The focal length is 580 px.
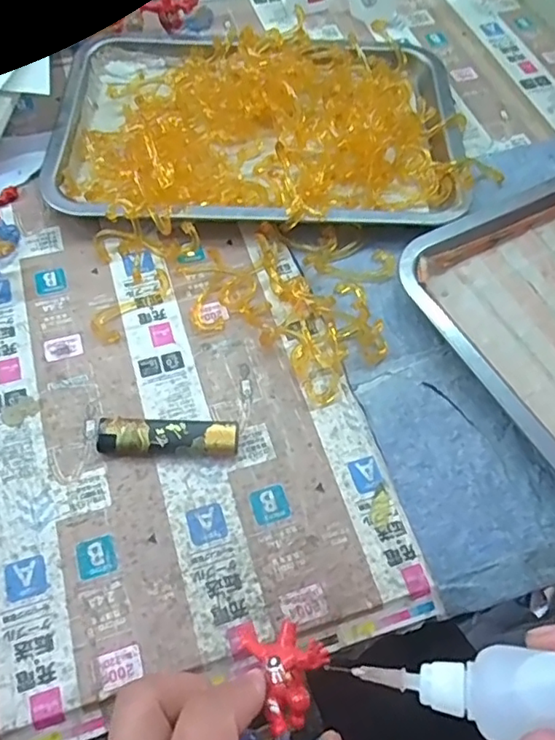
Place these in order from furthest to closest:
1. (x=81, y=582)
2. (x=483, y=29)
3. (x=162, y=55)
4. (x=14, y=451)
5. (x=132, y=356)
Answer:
1. (x=483, y=29)
2. (x=162, y=55)
3. (x=132, y=356)
4. (x=14, y=451)
5. (x=81, y=582)

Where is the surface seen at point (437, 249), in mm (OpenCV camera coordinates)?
(109, -82, 396)

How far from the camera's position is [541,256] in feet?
1.369

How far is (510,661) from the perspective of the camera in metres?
0.195

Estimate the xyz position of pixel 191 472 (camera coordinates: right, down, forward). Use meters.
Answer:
(-0.049, 0.059, 0.334)

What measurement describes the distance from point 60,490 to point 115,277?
0.150 meters

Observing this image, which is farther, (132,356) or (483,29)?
(483,29)

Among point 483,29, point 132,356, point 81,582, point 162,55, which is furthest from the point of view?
point 483,29

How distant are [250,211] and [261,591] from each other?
249mm

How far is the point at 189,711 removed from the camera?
0.691ft

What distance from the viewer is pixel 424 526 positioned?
32.1cm

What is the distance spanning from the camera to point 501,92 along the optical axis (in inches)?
20.12

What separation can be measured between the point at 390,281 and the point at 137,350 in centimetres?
17.7

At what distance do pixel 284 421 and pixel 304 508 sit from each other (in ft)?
0.178

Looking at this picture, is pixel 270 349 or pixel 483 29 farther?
pixel 483 29

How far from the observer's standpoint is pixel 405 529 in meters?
0.322

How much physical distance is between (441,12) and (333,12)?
106mm

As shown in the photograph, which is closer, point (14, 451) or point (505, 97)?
point (14, 451)

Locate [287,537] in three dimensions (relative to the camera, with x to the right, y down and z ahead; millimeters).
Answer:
(5, 91, 318)

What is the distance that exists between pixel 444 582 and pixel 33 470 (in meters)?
0.234

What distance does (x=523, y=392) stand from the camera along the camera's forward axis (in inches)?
14.20

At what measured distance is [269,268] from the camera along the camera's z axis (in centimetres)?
39.5

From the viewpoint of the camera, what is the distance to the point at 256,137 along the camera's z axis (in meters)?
0.466
